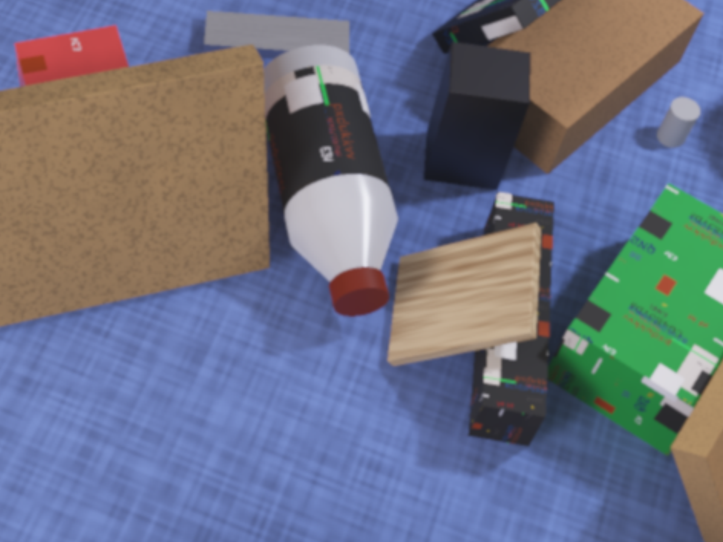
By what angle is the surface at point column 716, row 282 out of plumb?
around 90°

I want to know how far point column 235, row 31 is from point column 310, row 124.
around 4.9 inches

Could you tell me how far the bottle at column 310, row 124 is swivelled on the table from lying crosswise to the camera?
around 78°

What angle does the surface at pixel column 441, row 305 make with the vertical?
around 49°

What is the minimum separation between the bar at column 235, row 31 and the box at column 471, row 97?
around 2.7 inches

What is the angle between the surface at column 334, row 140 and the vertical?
around 89°

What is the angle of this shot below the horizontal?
around 58°

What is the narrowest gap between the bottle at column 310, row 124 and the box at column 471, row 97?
around 1.2 inches

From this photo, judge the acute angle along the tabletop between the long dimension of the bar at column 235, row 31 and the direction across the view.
around 0°

